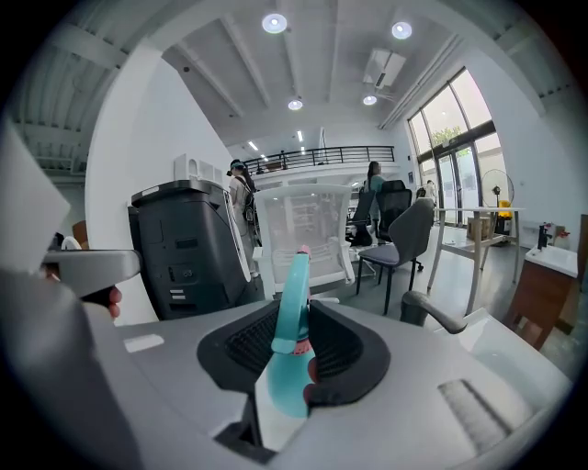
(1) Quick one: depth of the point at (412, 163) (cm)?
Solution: 353.0 centimetres or so.
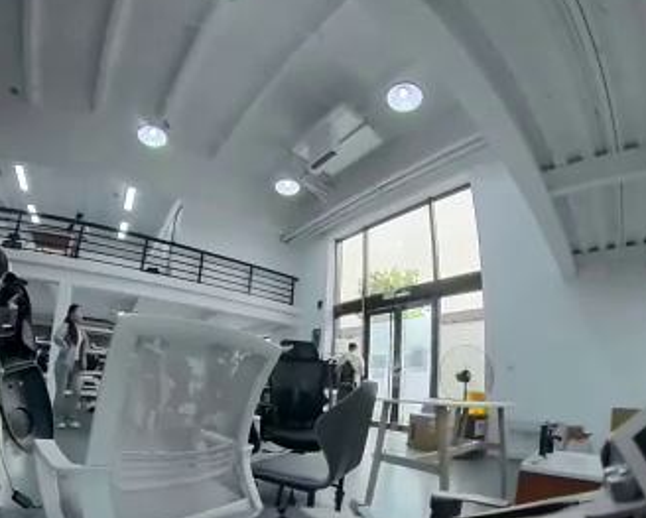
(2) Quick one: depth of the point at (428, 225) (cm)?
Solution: 518.0 centimetres or so.
